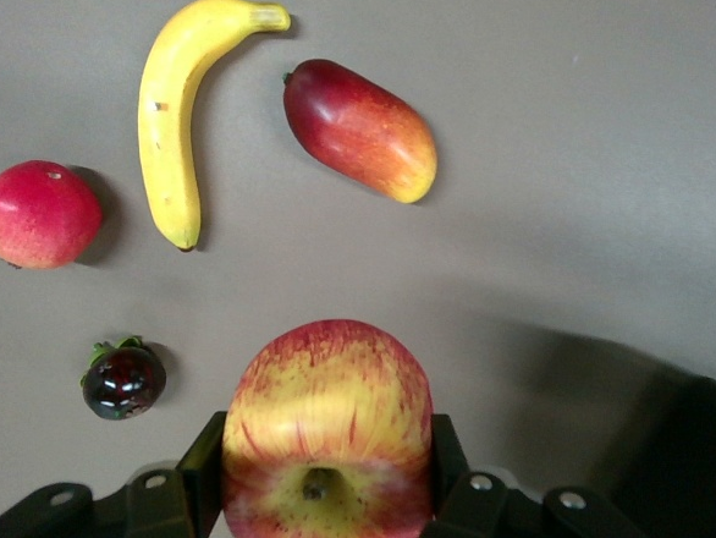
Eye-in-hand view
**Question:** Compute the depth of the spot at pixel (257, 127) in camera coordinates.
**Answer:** 36.5 centimetres.

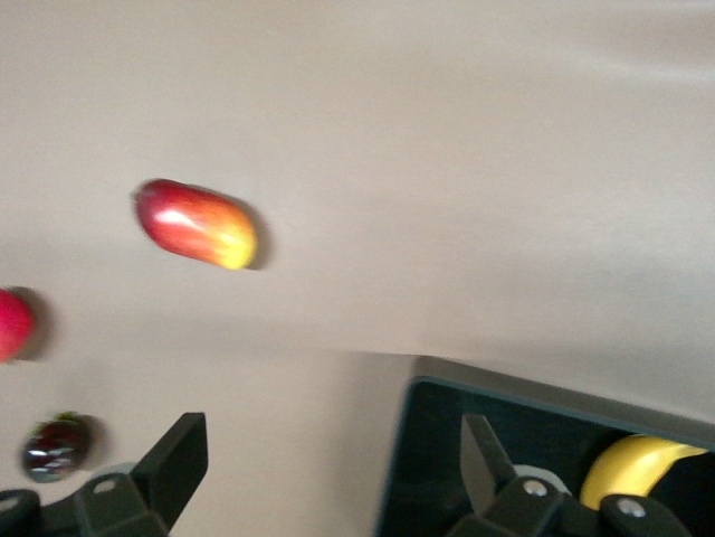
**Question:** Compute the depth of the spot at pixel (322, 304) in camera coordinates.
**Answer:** 42.5 centimetres.

